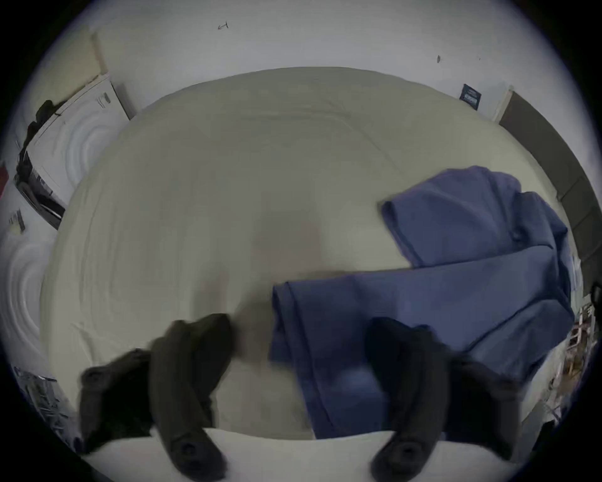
Prompt: Does the camera see the surface at 311,158 from a shorter distance than the surface at 148,284? Return a boolean.
Response: False

Prompt: How far is it from the surface at 274,285 over to the surface at 215,283?
Response: 4.6 cm.

Prompt: How far apart are the surface at 148,284 and the surface at 279,114 in real space, point to point?
Response: 28.3 cm.

Prompt: Please report the distance between the lens and the surface at 274,285.
Response: 11.4 cm.

Prompt: How far is the surface at 215,283 from where the picture was taken?
Response: 12.0 cm.

Prompt: The surface at 279,114 — depth?
Response: 23.1 cm.

Prompt: What depth would a depth sensor at the camera report for the surface at 283,93?
Response: 29.4 cm.

Prompt: From the camera, how far is the surface at 391,171?
Response: 16.5 cm.

